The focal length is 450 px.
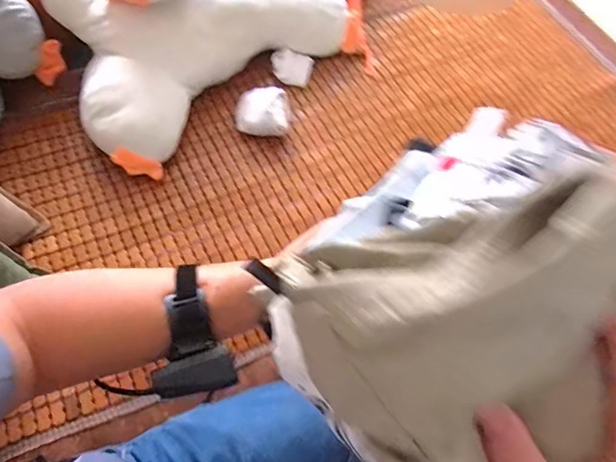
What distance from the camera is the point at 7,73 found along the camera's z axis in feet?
2.223

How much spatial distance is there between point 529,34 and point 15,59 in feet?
3.222

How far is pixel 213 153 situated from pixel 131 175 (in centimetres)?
14.0

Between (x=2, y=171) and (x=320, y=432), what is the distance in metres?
0.626

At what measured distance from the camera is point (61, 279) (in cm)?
35.6

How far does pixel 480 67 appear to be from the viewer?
918mm

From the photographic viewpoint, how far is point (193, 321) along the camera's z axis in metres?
0.371

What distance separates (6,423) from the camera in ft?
1.751

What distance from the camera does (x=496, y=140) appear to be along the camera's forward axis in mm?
298

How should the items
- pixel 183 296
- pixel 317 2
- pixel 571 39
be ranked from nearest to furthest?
pixel 183 296 < pixel 317 2 < pixel 571 39

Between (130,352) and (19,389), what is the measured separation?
0.099 m

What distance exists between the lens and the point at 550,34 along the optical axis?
0.989 meters

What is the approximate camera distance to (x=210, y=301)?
389 millimetres

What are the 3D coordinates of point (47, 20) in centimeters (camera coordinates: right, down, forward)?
(-41.8, -33.8, 68.6)

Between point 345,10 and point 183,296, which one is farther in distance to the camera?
point 345,10

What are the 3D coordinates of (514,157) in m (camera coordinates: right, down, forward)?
(0.118, -0.042, 0.269)

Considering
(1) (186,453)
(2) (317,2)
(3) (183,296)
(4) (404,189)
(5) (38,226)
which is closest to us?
(4) (404,189)

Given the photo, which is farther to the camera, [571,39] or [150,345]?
[571,39]

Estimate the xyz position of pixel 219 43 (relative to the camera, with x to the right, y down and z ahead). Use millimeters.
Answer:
(-150, -314, 742)

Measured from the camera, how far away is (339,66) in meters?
0.877

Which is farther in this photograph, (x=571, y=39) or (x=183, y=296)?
(x=571, y=39)

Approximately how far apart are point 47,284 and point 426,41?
0.846m

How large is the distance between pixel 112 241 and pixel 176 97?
0.254 m
